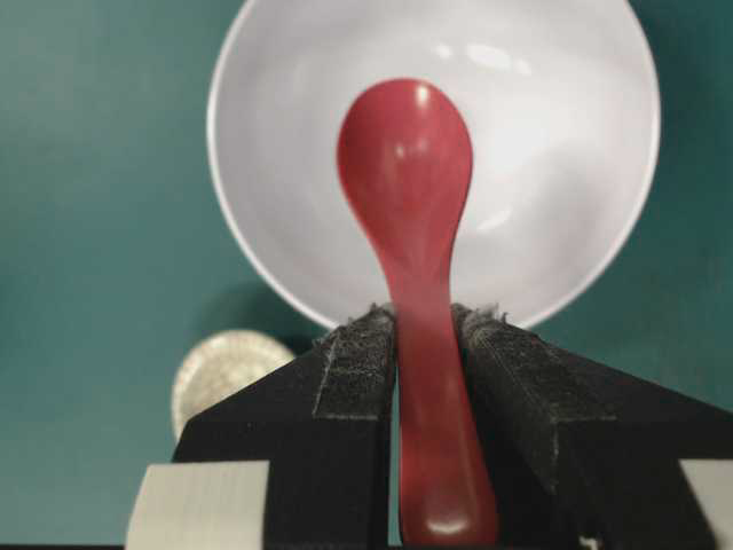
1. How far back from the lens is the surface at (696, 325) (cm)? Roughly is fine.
Estimated at 31 centimeters.
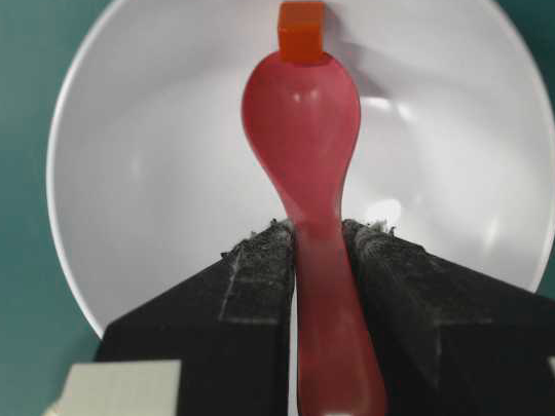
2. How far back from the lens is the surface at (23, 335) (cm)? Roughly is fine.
Estimated at 29 centimeters.
